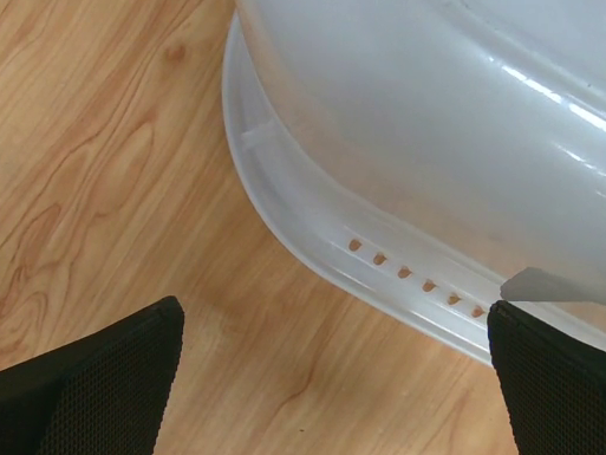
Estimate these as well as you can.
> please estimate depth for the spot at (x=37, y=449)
8.0 cm
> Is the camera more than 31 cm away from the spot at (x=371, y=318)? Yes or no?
No
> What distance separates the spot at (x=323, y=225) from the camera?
21.0 cm
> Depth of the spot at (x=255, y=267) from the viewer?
21.6 cm
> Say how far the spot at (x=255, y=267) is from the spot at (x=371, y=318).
5.3 cm
